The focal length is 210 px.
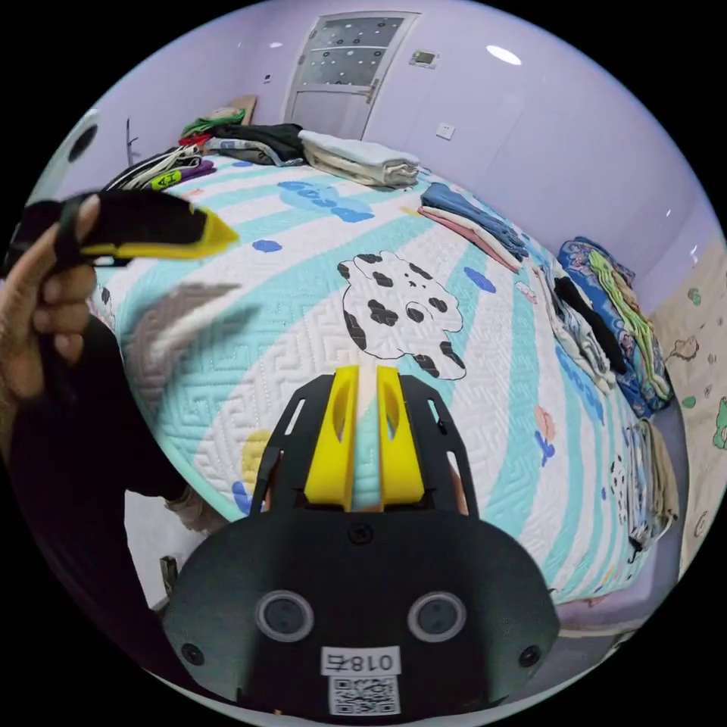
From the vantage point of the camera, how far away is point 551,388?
27.2 cm

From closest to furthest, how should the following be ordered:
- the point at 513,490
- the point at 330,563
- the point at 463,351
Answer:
the point at 330,563 → the point at 513,490 → the point at 463,351

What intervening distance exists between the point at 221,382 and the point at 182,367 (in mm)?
41

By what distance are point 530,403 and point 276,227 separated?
43.2 centimetres

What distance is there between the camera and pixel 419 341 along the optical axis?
222mm

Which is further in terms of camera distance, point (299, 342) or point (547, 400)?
point (547, 400)

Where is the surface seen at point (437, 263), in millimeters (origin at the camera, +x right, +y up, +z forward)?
(123, 184, 329)

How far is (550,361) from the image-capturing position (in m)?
0.311

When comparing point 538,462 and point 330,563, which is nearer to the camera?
point 330,563

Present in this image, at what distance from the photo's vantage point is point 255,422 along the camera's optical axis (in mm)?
145

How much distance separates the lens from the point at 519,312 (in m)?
0.351

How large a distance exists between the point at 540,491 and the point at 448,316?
24.2 centimetres

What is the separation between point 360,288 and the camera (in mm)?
233

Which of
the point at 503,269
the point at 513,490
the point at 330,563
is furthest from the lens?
the point at 503,269

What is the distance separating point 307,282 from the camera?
0.701 feet

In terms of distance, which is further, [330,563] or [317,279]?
[317,279]

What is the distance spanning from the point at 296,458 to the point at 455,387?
0.180 metres

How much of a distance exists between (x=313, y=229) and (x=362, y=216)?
0.129 metres

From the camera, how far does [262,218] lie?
25.7 cm

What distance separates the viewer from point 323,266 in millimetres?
234

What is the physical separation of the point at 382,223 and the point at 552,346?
428 millimetres

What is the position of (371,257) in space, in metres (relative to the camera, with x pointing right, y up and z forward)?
(0.008, 0.160, 0.276)

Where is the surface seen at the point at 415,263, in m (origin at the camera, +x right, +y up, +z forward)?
(0.078, 0.167, 0.304)
